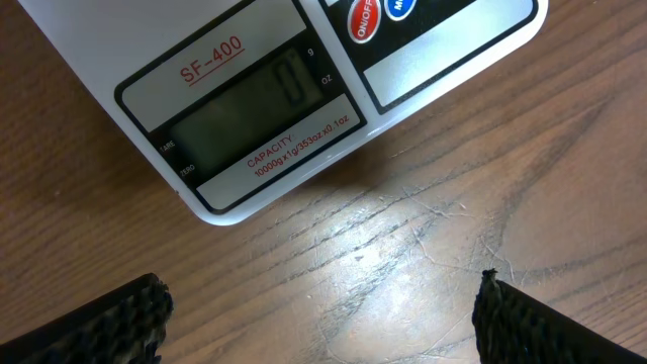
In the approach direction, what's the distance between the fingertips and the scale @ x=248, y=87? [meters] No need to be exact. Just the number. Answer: 0.04
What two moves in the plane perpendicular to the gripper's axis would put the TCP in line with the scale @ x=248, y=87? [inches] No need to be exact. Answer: left: 1; up: 2
